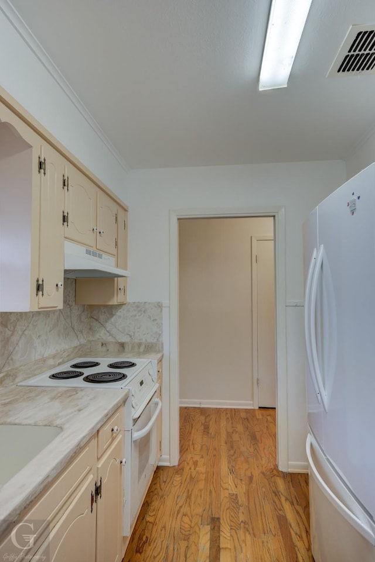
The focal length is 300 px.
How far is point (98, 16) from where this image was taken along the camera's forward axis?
1.18 meters

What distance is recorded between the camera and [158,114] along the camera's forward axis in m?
1.84

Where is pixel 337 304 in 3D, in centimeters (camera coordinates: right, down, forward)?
(59, 9, 117)

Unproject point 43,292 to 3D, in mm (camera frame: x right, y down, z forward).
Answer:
(-652, 50, 1347)

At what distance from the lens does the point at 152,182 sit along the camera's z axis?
8.59 feet

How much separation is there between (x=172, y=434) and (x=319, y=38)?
8.81ft

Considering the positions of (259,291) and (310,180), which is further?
(259,291)

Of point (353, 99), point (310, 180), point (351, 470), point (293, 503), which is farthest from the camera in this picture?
point (310, 180)

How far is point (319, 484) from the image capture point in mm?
1269

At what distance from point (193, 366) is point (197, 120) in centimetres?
276

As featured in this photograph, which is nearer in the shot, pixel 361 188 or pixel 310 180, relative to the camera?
pixel 361 188

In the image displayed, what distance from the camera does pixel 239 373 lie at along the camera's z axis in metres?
3.63

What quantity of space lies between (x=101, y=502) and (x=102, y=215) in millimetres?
1626

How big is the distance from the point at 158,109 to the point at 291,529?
104 inches

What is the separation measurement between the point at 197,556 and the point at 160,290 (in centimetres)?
171

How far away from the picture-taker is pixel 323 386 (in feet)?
4.26

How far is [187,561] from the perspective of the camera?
1574mm

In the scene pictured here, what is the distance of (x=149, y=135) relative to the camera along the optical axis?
82.1 inches

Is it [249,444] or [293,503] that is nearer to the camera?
[293,503]

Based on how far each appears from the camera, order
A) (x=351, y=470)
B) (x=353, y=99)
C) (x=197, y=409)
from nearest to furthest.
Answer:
(x=351, y=470), (x=353, y=99), (x=197, y=409)

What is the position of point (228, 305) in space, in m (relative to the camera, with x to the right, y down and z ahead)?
(0.50, 0.30, 3.67)

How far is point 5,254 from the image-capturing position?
1.30 metres

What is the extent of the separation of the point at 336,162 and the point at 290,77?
3.82 ft
